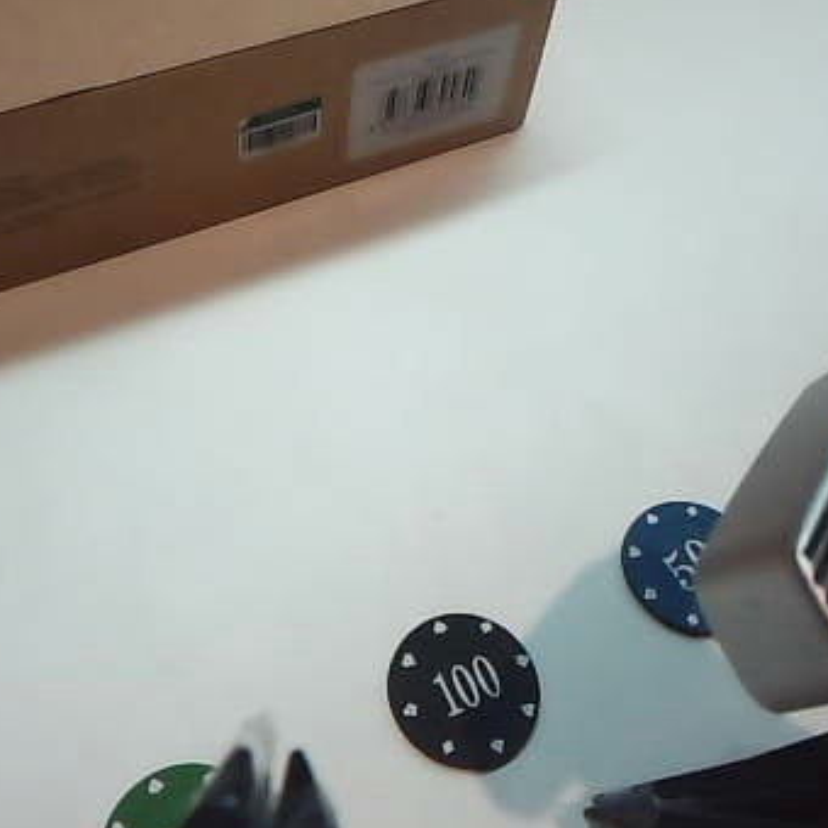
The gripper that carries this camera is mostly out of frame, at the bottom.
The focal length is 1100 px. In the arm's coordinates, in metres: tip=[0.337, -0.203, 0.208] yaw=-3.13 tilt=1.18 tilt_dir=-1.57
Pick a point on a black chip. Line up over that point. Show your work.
Black chip: at (463, 692)
Going straight down, the gripper lands: below the image
Offset right in the image: about 0.039 m
Offset up in the image: about 0.078 m
Image right, in the arm's axes = (cos(yaw), sin(yaw)) = (cos(-3.13), sin(-3.13)) = (-1.000, -0.012)
Image up, in the arm's axes = (-sin(yaw), cos(yaw)) = (0.012, -1.000)
Move = offset right * image right + offset up * image up = 0.039 * (-1.000, -0.012) + 0.078 * (0.012, -1.000) = (-0.038, -0.078) m
Goal = tip + move = (0.337, -0.203) + (-0.038, -0.078) = (0.299, -0.281) m
Length of the move = sqrt((-0.038)^2 + (-0.078)^2) = 0.087 m
Lined up already (within 0.02 m)? 0.087 >= 0.02, so no
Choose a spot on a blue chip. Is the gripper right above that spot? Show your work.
Blue chip: at (668, 561)
Going straight down, the gripper lands: below the image
Offset right in the image: about 0.097 m
Offset up in the image: about 0.117 m
Image right, in the arm's axes = (cos(yaw), sin(yaw)) = (cos(-3.13), sin(-3.13)) = (-1.000, -0.012)
Image up, in the arm's axes = (-sin(yaw), cos(yaw)) = (0.012, -1.000)
Move = offset right * image right + offset up * image up = 0.097 * (-1.000, -0.012) + 0.117 * (0.012, -1.000) = (-0.096, -0.118) m
Goal = tip + move = (0.337, -0.203) + (-0.096, -0.118) = (0.241, -0.321) m
Length of the move = sqrt((-0.096)^2 + (-0.118)^2) = 0.152 m
Lined up (within 0.02 m)? 0.152 >= 0.02, so no
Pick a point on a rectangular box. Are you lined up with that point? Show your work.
Rectangular box: at (32, 105)
Going straight down, the gripper lands: below the image
Offset right in the image: about -0.078 m
Offset up in the image: about 0.200 m
Image right, in the arm's axes = (cos(yaw), sin(yaw)) = (cos(-3.13), sin(-3.13)) = (-1.000, -0.012)
Image up, in the arm's axes = (-sin(yaw), cos(yaw)) = (0.012, -1.000)
Move = offset right * image right + offset up * image up = -0.078 * (-1.000, -0.012) + 0.200 * (0.012, -1.000) = (0.080, -0.199) m
Goal = tip + move = (0.337, -0.203) + (0.080, -0.199) = (0.417, -0.402) m
Length of the move = sqrt(0.080^2 + (-0.199)^2) = 0.214 m
Lined up (within 0.02 m)? 0.214 >= 0.02, so no
